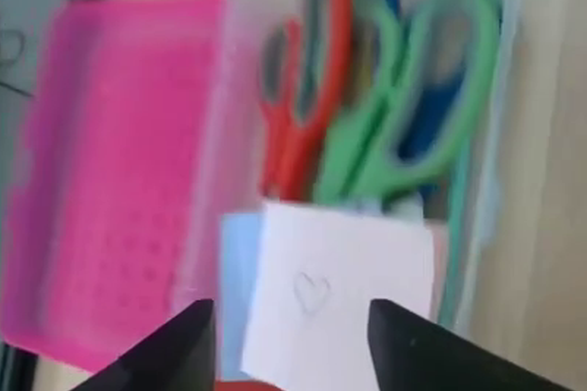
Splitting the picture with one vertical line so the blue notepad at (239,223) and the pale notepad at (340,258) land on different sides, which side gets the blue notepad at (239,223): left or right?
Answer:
Left
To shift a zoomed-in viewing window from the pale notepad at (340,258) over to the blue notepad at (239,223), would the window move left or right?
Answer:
Left
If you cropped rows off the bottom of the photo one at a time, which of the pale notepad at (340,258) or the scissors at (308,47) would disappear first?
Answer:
The pale notepad
